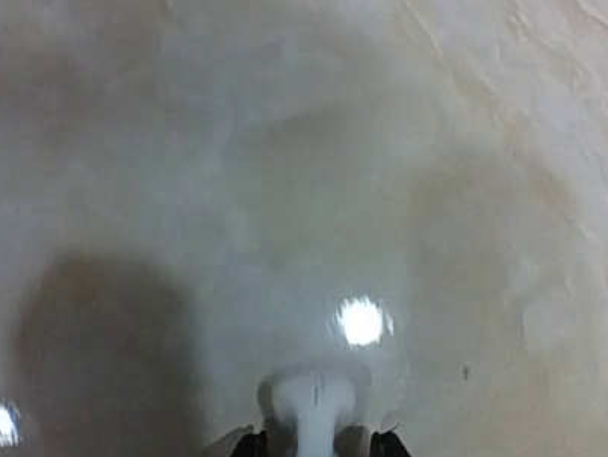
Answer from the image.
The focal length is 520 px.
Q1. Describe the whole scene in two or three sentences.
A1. A glossy, pale surface with a marbled pattern fills most of the view, with bright light reflections and soft dark shadows on it. At the bottom edge, a white piece with a rounded head and a narrow stem sits between two dark tips.

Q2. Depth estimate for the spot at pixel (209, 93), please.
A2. 4.6in

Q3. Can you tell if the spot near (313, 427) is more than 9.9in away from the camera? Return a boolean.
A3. false

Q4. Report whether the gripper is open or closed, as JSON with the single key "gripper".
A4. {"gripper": "open"}

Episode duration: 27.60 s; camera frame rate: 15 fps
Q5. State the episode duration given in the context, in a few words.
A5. 27.60 s

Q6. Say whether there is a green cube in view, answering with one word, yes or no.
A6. No

